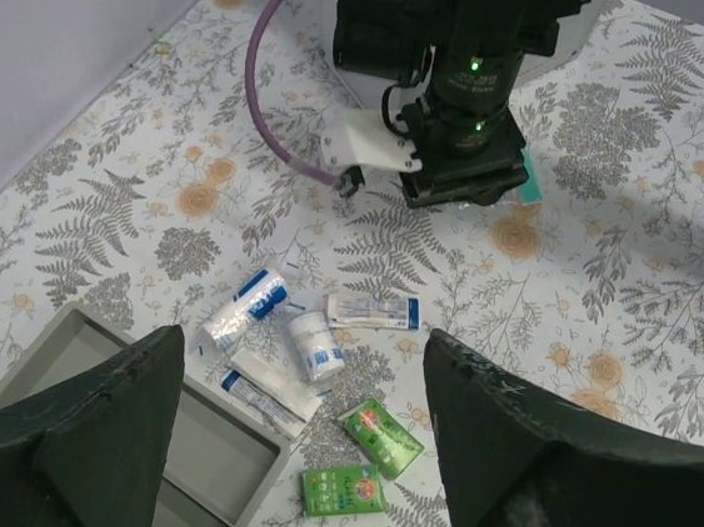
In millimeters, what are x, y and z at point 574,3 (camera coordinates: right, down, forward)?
(114, -134, 286)

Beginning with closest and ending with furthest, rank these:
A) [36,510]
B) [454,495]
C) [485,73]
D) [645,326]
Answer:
[36,510], [454,495], [485,73], [645,326]

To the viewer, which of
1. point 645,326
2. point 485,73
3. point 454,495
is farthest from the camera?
point 645,326

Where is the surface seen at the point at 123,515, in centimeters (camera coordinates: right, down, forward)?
(-4.3, 4.8, 9.7)

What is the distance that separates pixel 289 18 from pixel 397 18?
357 mm

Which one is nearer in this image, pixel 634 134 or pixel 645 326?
pixel 645 326

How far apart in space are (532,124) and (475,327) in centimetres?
24.2

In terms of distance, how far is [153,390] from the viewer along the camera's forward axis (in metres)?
0.115

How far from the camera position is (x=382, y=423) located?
1.412 feet

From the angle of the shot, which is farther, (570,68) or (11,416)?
(570,68)

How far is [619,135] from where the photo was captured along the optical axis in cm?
58.7

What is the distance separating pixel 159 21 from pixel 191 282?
13.76 inches

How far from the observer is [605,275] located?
0.517 metres

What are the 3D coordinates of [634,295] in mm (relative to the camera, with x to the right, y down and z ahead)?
(256, 29, 510)

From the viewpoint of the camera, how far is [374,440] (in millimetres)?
424

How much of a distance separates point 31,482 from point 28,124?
0.587m

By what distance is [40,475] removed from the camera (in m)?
0.067

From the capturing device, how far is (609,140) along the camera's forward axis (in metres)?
0.584

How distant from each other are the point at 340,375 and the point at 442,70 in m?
0.257

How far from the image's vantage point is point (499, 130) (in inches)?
17.05

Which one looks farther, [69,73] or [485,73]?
[69,73]

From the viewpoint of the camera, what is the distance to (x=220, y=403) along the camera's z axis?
421 mm
